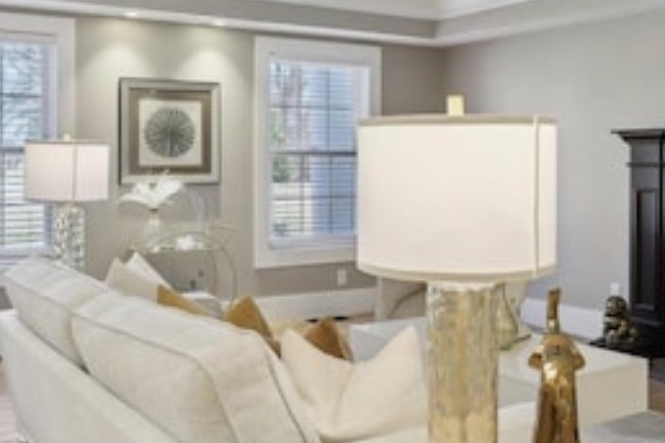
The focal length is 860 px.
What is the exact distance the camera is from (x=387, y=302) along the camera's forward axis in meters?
5.13

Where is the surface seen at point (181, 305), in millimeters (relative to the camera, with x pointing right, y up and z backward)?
(-479, -264, -2827)

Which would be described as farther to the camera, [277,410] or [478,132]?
[277,410]

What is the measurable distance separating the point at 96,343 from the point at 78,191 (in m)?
2.36

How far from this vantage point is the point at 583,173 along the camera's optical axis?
5832 millimetres

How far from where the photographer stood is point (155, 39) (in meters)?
5.85

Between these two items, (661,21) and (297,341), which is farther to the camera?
(661,21)

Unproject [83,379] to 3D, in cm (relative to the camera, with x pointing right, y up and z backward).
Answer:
(-68, -43, -245)

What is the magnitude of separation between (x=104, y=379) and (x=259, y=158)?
410cm

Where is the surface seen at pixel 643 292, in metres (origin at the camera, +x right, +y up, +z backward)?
(1.94, -0.43, -5.27)

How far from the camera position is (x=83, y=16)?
18.3 feet

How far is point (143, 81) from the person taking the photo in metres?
5.80

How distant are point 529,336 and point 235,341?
242 centimetres

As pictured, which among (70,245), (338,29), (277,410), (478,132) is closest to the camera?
(478,132)

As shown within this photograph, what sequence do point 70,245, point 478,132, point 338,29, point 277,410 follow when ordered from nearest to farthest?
point 478,132 < point 277,410 < point 70,245 < point 338,29

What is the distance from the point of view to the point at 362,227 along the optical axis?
5.32 feet

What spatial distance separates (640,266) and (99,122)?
11.8 ft

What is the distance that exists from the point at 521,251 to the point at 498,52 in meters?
5.33

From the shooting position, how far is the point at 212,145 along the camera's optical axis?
611 centimetres

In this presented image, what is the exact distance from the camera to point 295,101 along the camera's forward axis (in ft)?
21.5

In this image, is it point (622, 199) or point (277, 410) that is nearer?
point (277, 410)

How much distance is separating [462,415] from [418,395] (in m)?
0.38

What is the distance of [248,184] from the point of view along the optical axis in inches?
249
